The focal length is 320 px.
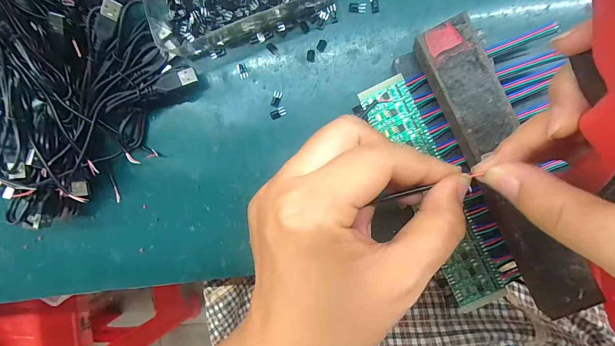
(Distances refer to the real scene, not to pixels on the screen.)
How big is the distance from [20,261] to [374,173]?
0.351 metres

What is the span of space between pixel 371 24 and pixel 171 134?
0.595 ft

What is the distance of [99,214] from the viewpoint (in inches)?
11.25

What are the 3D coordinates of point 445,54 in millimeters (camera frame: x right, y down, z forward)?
(84, -72, 196)

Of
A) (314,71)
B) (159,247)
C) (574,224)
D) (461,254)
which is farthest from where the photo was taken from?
(159,247)

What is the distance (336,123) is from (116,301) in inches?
47.58

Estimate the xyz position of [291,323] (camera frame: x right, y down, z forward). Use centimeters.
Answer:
(-0.6, 6.2, 13.3)

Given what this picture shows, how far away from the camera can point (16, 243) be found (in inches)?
11.78

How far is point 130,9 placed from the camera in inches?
9.52

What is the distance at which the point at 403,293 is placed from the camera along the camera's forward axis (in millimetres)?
126

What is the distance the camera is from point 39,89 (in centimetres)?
24.1

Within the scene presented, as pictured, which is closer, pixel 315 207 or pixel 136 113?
pixel 315 207

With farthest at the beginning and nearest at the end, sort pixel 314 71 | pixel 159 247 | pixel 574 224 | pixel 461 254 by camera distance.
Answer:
1. pixel 159 247
2. pixel 314 71
3. pixel 461 254
4. pixel 574 224

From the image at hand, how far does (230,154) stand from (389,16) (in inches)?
6.29

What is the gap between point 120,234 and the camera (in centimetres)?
28.3

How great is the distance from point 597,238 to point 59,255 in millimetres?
379

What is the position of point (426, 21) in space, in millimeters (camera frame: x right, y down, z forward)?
(86, -109, 232)

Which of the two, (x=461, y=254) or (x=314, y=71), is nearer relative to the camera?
(x=461, y=254)

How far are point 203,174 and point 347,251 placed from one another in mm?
178

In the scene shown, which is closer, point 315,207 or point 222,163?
point 315,207

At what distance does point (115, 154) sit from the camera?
27.3cm

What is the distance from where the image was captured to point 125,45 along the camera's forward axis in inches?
9.72

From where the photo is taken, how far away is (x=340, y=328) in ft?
0.407
